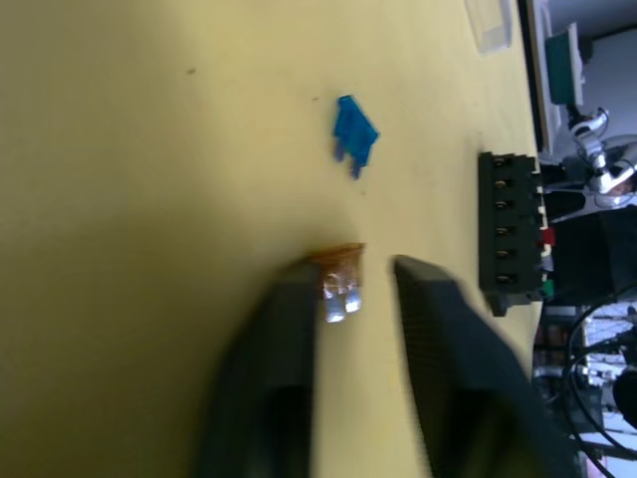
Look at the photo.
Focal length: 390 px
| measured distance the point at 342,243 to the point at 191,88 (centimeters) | 5.8 |
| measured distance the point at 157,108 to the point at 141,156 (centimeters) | 1.0 |
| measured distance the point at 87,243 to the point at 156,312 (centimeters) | 1.6 |
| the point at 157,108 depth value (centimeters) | 7.0 |
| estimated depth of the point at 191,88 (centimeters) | 7.6 |
